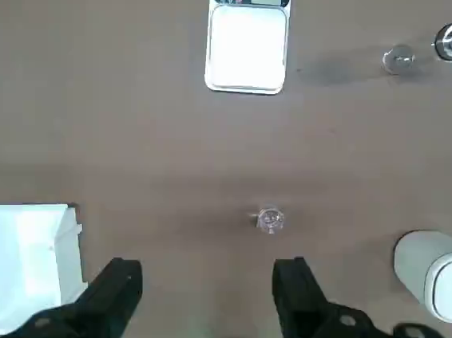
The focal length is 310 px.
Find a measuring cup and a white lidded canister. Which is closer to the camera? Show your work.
Measuring cup: at (268, 220), depth ≈ 65.5 cm
White lidded canister: at (438, 275), depth ≈ 53.2 cm
Comparison: 53.2 < 65.5
Answer: white lidded canister
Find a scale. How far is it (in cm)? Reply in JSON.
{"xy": [248, 39], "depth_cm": 55.9}
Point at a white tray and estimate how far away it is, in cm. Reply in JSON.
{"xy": [23, 263], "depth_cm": 66.3}
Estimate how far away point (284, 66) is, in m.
0.565
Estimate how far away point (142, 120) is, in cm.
61.5
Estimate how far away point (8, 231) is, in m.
0.631
